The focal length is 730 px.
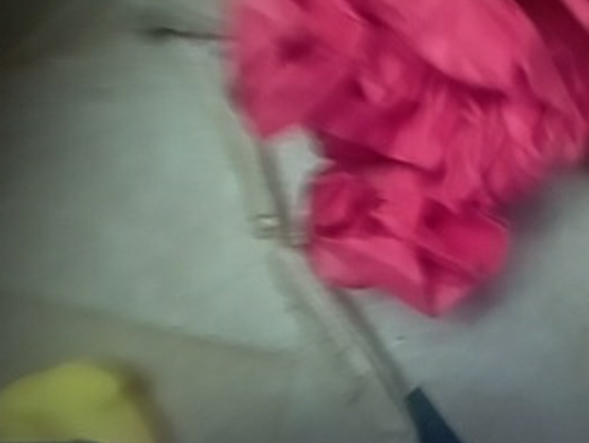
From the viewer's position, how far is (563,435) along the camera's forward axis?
0.12 m

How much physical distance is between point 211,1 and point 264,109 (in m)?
0.05

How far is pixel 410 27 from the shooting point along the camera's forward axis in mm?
86

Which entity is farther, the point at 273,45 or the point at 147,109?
the point at 147,109

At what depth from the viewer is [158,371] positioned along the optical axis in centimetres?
13.3

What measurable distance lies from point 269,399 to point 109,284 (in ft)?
0.12

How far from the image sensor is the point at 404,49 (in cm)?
9.1

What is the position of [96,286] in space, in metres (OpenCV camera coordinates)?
(-0.035, 0.012, 0.136)

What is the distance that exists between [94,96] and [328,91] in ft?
0.20

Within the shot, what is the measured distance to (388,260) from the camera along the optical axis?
93 mm

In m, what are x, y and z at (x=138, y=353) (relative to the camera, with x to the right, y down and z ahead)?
(-0.028, 0.023, 0.134)

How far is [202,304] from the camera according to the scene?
0.13m

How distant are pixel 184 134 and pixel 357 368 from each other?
0.05m

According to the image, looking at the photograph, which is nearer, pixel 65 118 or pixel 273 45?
pixel 273 45

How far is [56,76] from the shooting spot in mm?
140

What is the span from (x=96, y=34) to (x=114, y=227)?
0.04m

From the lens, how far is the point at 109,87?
0.14 m

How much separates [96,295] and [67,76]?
0.132ft

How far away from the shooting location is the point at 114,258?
0.14 meters

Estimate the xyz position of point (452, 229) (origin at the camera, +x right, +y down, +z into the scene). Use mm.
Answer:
(20, 1, 95)

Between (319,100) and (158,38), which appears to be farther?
(158,38)
